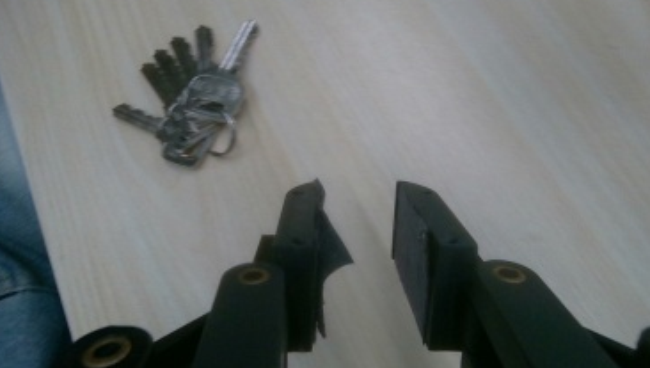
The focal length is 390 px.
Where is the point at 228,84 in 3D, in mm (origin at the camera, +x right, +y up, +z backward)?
(-40, 41, -160)

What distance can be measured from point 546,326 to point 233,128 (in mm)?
129

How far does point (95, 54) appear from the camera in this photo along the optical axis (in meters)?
0.17

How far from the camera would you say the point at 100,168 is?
162mm

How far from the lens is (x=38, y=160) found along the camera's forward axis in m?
0.17

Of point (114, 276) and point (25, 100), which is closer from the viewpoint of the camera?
point (114, 276)

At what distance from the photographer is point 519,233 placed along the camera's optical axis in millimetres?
131

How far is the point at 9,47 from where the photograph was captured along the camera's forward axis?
0.18 m

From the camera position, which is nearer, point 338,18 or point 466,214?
point 466,214

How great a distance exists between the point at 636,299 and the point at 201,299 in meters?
0.15

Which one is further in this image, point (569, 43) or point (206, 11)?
point (206, 11)

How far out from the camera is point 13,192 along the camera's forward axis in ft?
0.80

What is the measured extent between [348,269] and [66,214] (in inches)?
4.73

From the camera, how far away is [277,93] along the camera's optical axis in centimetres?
15.6

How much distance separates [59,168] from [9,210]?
0.385ft

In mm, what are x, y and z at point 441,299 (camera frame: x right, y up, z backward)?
(23, -22, -75)

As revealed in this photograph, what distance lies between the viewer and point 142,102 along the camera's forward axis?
0.543 feet

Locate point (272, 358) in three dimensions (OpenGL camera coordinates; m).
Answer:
(-0.007, -0.023, -0.051)

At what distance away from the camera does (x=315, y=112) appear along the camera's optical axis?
152mm

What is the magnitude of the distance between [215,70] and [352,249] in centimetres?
9.4

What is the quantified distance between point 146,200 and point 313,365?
9.1cm
